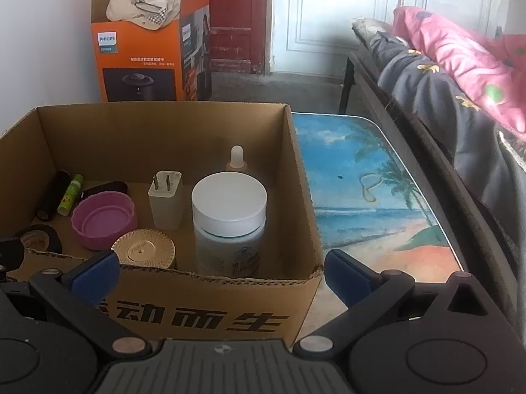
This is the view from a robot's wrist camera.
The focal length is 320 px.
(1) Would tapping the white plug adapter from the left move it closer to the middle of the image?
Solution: Yes.
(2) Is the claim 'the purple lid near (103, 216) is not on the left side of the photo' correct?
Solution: No.
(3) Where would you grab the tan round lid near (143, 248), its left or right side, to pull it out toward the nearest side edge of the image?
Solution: Left.
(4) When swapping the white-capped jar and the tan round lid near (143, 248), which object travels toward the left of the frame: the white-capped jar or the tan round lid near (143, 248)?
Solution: The white-capped jar.
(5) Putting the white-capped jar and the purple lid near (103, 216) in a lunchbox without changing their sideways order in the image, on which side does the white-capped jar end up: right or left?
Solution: Right.
